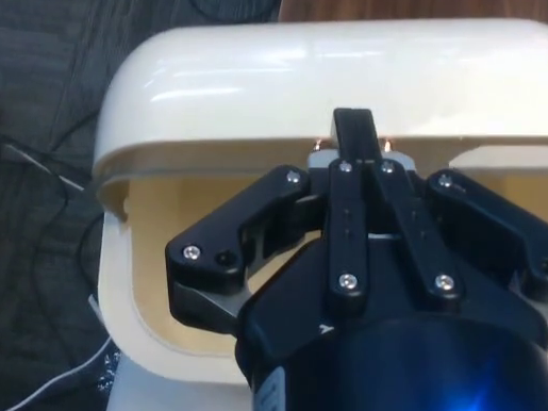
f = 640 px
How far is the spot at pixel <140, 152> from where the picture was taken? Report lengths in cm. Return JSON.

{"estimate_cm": 36}

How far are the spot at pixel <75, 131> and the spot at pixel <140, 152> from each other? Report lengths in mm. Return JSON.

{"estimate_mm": 1234}

